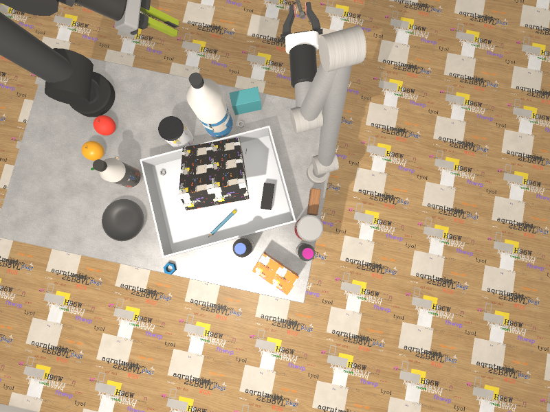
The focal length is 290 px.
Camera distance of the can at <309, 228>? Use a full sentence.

The depth at the can at <309, 228> is 82.2 centimetres.

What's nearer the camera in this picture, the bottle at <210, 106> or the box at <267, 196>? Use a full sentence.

Of the bottle at <210, 106> and the box at <267, 196>, the shallower in depth is the bottle.

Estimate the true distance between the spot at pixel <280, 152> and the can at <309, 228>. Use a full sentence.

The distance separating the spot at pixel <280, 152> and the can at <309, 228> is roughly 28.2 centimetres.

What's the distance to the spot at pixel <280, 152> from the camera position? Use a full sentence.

The estimated depth of the spot at pixel <280, 152> from the camera is 95.5 centimetres.

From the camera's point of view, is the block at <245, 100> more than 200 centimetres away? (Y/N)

N

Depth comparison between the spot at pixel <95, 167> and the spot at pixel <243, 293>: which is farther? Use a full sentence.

Of the pair the spot at pixel <95, 167> and the spot at pixel <243, 293>, the one farther out is the spot at pixel <243, 293>.

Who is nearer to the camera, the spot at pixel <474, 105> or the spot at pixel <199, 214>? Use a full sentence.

Looking at the spot at pixel <474, 105> and the spot at pixel <199, 214>, what sits nearer the lens is the spot at pixel <199, 214>.

